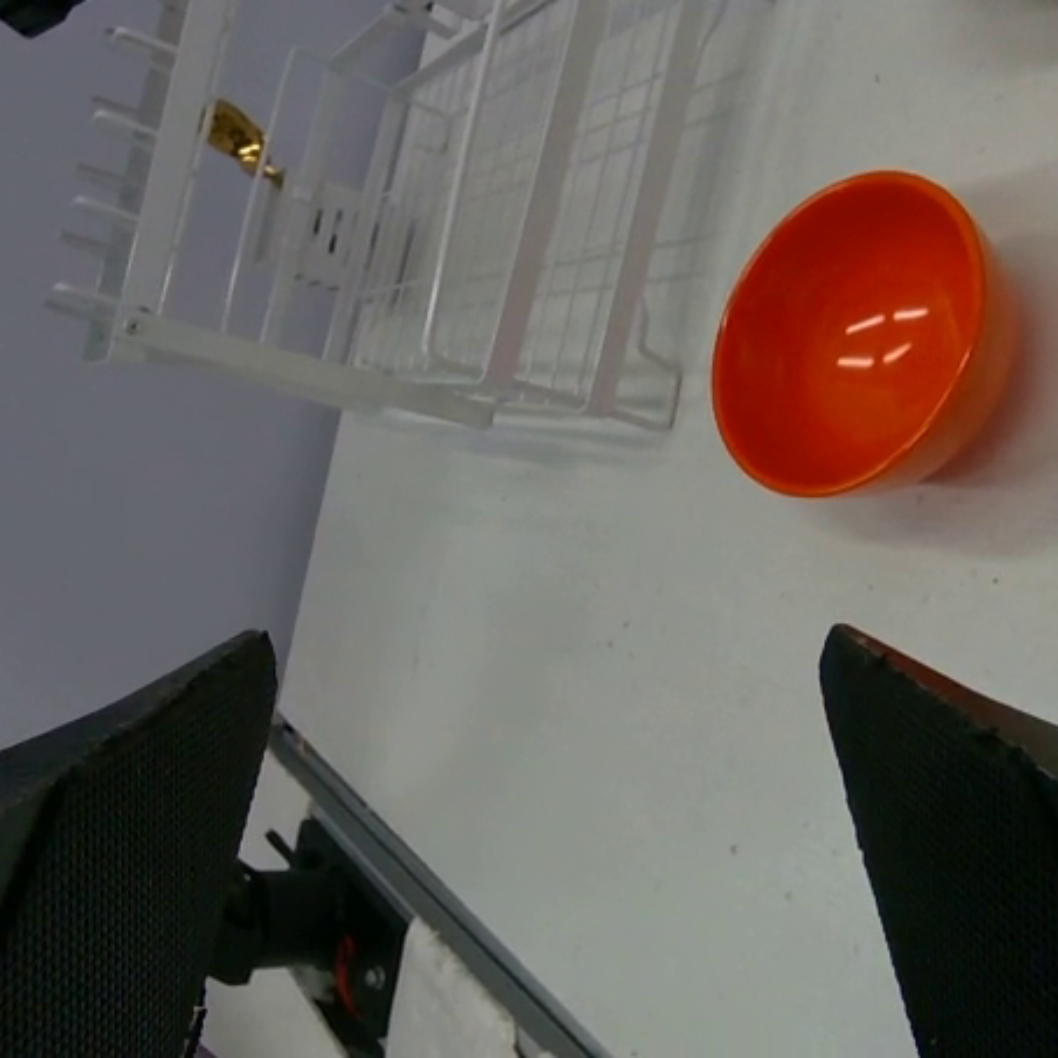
the orange bowl vs the rack, which is further away
Answer:
rack
What would you say the width of the orange bowl is? Report lengths in centimeters.
Answer:
10.8
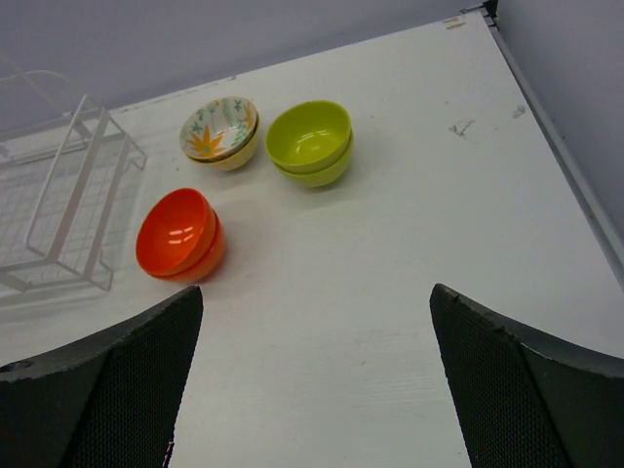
the orange bowl at (176, 233) vs the patterned bowl at (217, 131), which is further away
Answer:
patterned bowl
What would you say the width of the lime-green bowl at (306, 140) is? Report lengths in centimeters.
Answer:
11.2
